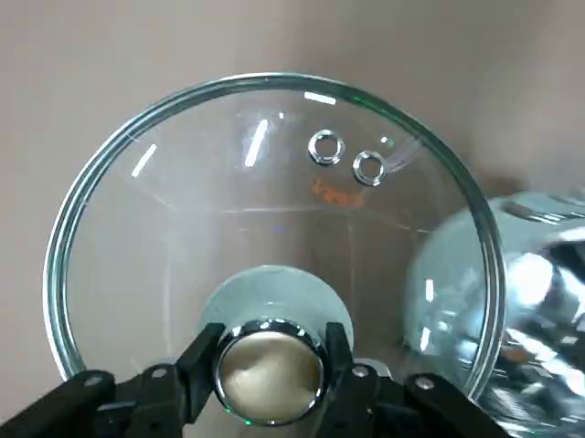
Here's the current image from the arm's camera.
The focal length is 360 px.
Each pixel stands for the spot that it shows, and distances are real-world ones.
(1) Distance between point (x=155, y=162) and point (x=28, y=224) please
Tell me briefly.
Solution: Point (x=155, y=162) and point (x=28, y=224) are 0.286 m apart.
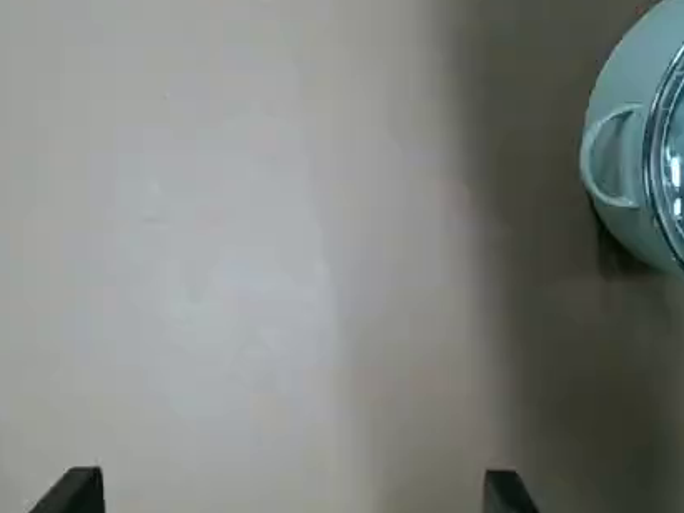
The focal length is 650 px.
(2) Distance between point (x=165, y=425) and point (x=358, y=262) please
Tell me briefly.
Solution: Point (x=165, y=425) and point (x=358, y=262) are 0.255 m apart.
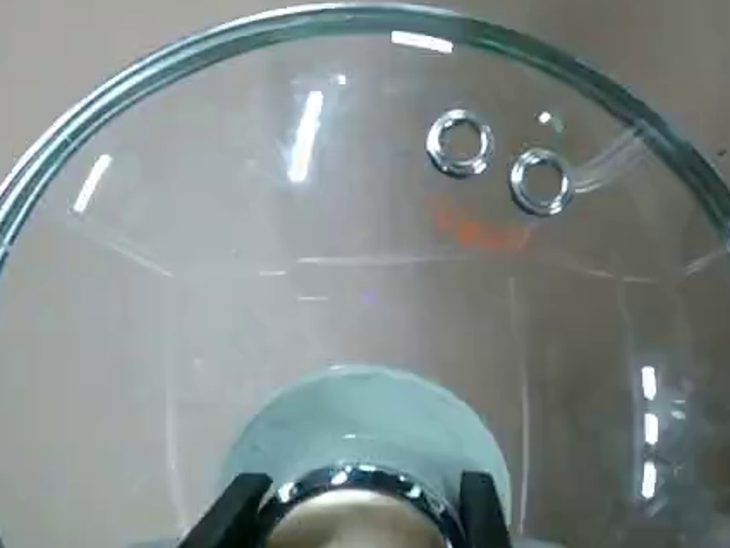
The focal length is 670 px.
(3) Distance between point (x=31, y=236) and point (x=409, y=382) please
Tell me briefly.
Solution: Point (x=31, y=236) and point (x=409, y=382) are 0.148 m apart.
